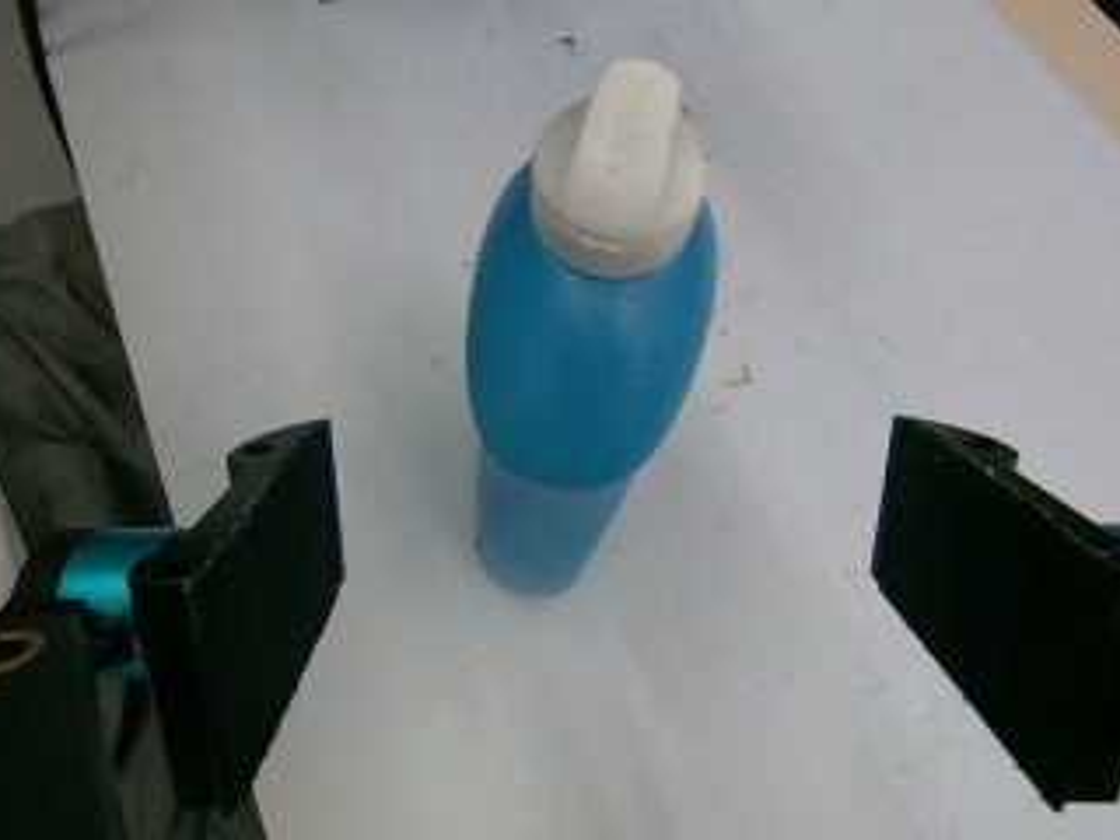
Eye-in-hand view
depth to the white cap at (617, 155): 128 mm
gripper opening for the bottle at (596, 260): 49 mm
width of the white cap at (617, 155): 30 mm
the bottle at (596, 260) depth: 138 mm
